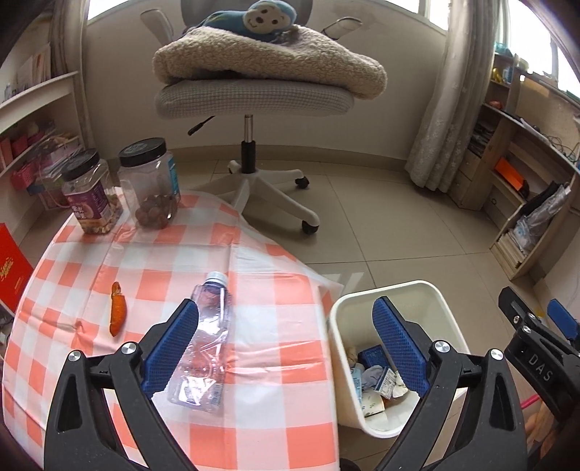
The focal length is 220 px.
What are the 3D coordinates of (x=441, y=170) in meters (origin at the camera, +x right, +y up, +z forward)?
(0.897, 0.402, 1.013)

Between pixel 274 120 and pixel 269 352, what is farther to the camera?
pixel 274 120

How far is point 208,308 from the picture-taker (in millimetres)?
242

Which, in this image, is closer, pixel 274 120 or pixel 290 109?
pixel 290 109

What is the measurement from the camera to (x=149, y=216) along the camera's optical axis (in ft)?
1.25

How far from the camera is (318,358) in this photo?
0.829 ft

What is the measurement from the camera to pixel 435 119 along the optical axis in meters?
0.86

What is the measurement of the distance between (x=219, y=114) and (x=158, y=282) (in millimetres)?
333

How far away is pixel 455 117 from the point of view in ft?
2.60

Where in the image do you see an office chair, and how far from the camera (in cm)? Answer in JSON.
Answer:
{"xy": [254, 98], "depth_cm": 36.2}

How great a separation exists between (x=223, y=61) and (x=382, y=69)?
0.38 metres

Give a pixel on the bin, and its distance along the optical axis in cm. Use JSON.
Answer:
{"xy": [446, 319], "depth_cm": 29.9}

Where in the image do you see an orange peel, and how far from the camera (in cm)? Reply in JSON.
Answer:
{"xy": [118, 314], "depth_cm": 23.9}

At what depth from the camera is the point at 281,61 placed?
1.107 ft

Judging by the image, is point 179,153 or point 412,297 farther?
point 179,153

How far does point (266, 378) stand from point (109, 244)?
1.264 ft

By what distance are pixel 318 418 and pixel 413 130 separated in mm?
1519

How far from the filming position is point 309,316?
0.970 feet

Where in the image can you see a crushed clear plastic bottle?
(205,344)

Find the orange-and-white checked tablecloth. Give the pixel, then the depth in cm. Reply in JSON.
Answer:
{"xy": [156, 261], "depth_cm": 33.4}

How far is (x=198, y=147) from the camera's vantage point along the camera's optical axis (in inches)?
44.23

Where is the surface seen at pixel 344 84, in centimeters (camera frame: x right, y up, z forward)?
(13.6, 36.2, 41.5)
